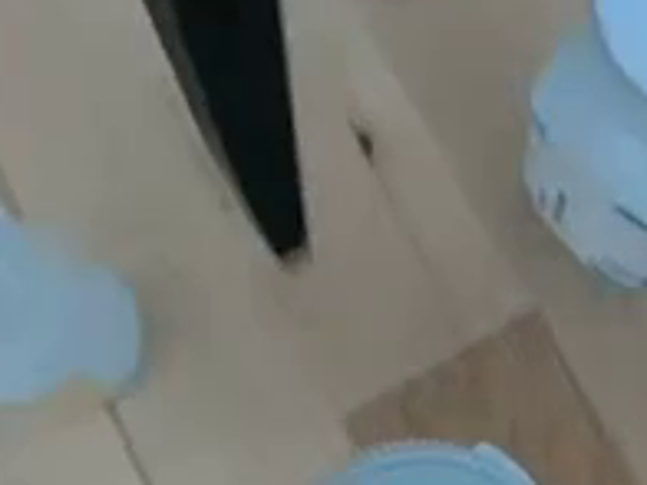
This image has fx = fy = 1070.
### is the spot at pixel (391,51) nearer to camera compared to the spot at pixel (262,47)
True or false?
false

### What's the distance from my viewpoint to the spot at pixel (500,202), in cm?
22.5 cm

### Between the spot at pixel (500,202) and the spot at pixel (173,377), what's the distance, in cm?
7.8 cm

